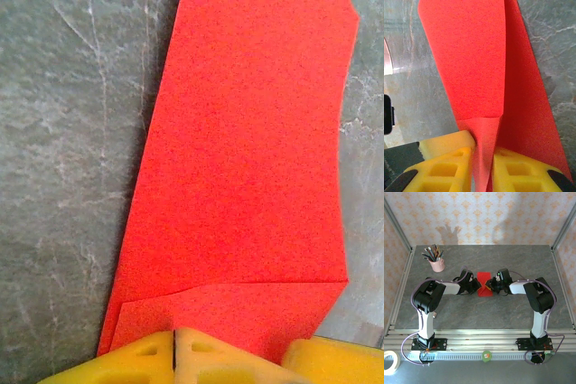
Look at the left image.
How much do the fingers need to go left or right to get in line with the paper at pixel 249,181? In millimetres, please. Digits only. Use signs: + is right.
20
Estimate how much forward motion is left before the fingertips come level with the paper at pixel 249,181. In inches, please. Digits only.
1.1
